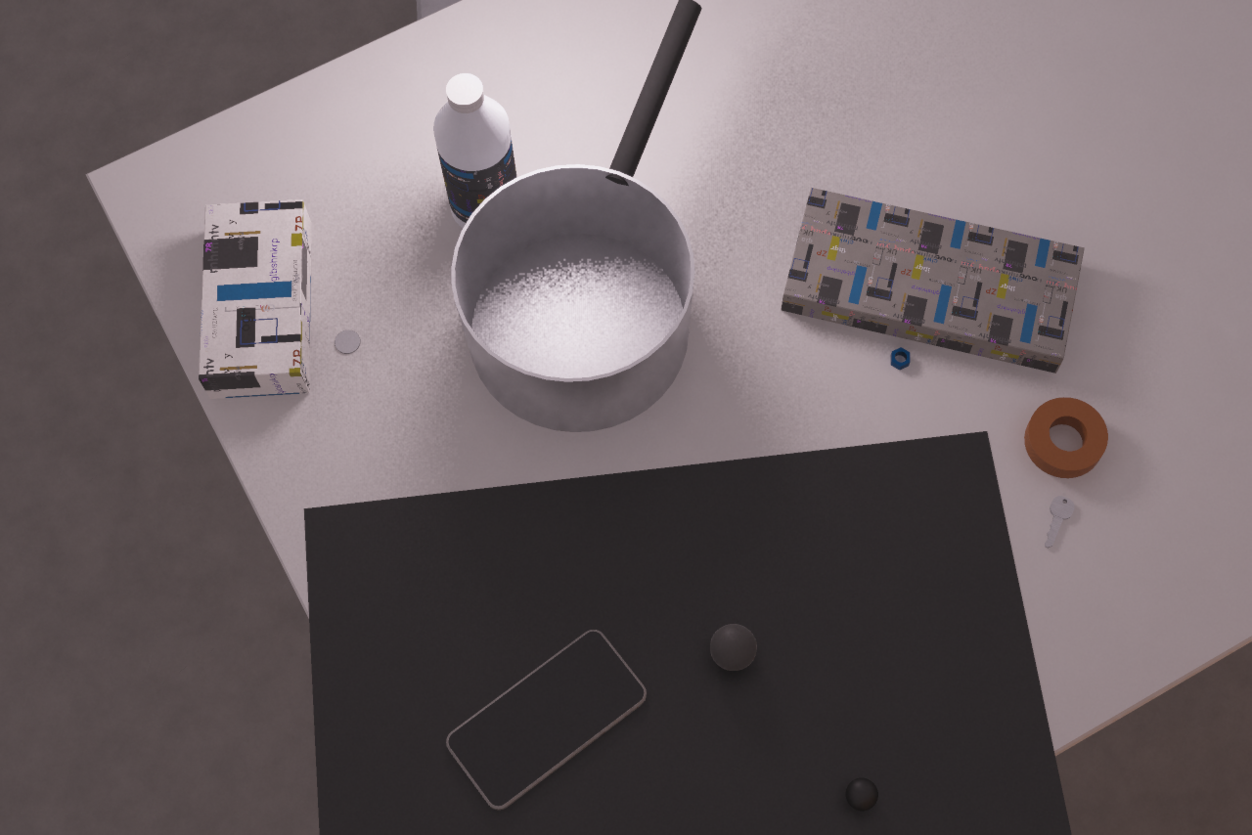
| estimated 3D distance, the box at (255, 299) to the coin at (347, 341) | 0.3 feet |
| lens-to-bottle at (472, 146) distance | 4.8 feet |
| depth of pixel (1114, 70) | 5.4 feet |
